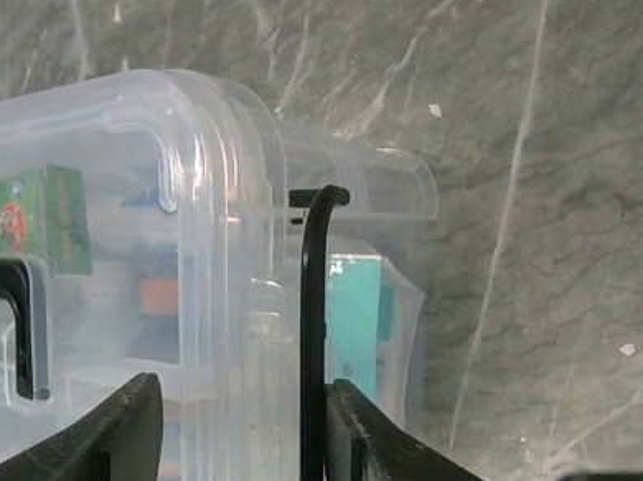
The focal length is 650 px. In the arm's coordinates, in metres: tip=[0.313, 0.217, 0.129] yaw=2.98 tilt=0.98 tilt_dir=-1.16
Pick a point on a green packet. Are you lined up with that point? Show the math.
Green packet: at (32, 211)
Where the gripper would land, going straight down: (256, 386)
Gap right in the picture ≈ -0.077 m
Gap up in the picture ≈ 0.041 m
Picture right, in the arm's axes = (cos(yaw), sin(yaw)) = (cos(2.98), sin(2.98)) = (-0.987, 0.161)
Picture up, in the arm's axes = (-sin(yaw), cos(yaw)) = (-0.161, -0.987)
Move = gap right × picture right + gap up × picture up = -0.077 × (-0.987, 0.161) + 0.041 × (-0.161, -0.987) = (0.069, -0.053) m
Goal = tip + move = (0.313, 0.217) + (0.069, -0.053) = (0.382, 0.164) m
Length of the move = √(0.069² + (-0.053)²) = 0.087 m
Lined up (within 0.02 m)? 0.087 ≥ 0.02, so no
